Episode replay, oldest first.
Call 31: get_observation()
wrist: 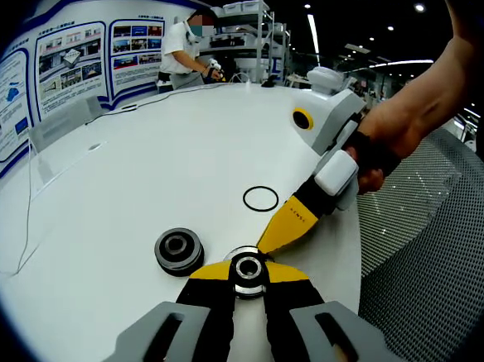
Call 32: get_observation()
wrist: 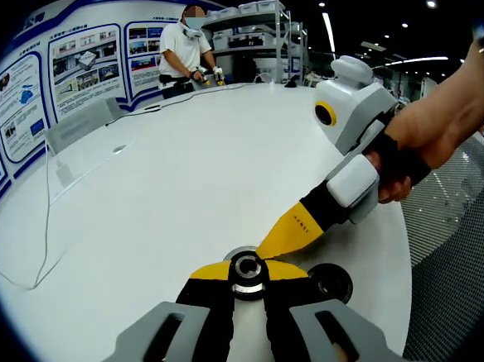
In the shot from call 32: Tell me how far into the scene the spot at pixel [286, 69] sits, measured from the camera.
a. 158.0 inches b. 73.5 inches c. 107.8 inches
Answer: c. 107.8 inches
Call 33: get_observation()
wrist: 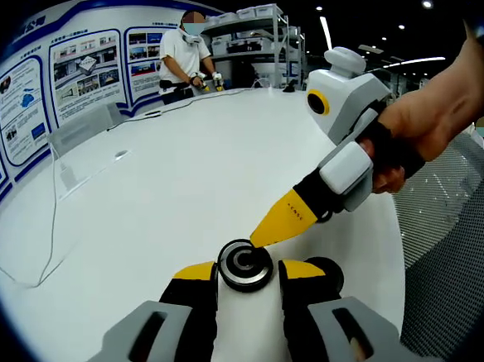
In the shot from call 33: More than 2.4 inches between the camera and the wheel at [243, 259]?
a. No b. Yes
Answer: b. Yes
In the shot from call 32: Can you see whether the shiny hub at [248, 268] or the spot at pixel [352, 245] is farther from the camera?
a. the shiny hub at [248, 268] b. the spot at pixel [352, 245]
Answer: b. the spot at pixel [352, 245]
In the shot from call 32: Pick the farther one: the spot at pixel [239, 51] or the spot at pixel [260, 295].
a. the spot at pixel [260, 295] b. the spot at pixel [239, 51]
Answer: b. the spot at pixel [239, 51]
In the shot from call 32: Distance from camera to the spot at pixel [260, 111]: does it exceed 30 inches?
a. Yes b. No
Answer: b. No
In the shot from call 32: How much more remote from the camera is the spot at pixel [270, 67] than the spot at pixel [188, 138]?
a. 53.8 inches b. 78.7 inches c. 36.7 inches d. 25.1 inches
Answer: b. 78.7 inches
